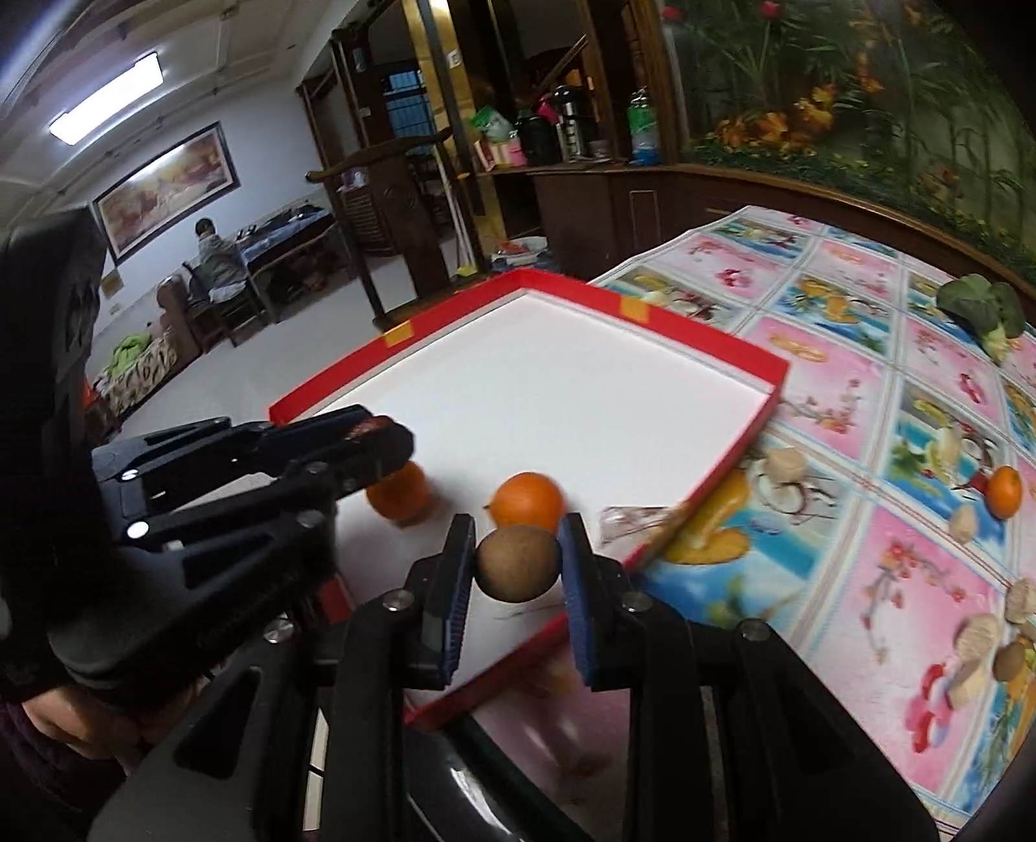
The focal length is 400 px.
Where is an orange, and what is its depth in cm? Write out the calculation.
Position in the image: (525, 500)
Edge pixels: (490, 497), (566, 504)
Size in pixels = sqrt((566 - 490)^2 + (504 - 497)^2) = 76 px
Actual size: about 3.1 cm
Depth = focal length * actual size / size in pixels = 400 * 3.1 / 76 = 16.3 cm
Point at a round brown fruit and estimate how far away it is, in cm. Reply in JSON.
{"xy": [519, 564], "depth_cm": 10.4}
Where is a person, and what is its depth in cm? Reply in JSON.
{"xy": [217, 259], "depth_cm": 257.3}
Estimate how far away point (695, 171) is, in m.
1.071
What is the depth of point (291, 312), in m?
3.129
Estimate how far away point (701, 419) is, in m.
0.212
